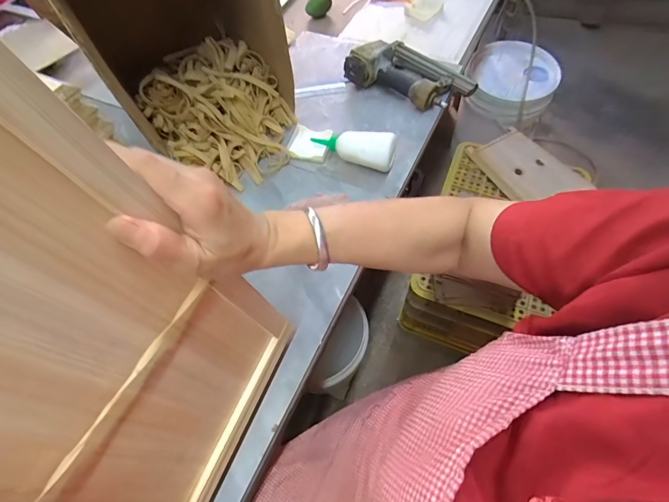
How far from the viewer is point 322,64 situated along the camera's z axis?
82.1 cm

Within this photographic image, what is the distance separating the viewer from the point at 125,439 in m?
0.286

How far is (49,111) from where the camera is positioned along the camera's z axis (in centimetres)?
17.9

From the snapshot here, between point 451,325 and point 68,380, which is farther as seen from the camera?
point 451,325

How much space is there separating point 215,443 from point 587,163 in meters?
1.845

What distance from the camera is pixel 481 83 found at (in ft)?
3.739

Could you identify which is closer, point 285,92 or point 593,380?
point 593,380

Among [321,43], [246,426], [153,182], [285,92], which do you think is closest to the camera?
[153,182]

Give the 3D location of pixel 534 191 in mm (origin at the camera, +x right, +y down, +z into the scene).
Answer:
(593, -176, 1070)

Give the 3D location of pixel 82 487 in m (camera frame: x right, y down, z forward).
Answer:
(-0.180, 0.169, 0.258)

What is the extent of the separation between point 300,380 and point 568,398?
35.2 centimetres

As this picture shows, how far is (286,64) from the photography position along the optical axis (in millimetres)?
642

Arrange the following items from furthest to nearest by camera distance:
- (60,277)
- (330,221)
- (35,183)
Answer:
1. (330,221)
2. (60,277)
3. (35,183)

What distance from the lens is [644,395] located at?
167mm

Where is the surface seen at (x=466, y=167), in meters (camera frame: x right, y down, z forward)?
(0.402, -0.255, 1.106)

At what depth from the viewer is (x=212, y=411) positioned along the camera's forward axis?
387mm

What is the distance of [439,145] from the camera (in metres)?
1.458

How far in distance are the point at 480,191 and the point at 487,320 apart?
392 mm

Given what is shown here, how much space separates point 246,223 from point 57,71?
981 millimetres

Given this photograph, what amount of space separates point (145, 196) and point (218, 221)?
4.9cm

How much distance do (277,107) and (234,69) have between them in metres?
0.117

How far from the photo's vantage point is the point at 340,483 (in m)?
0.501

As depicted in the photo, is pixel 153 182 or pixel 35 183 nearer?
pixel 35 183
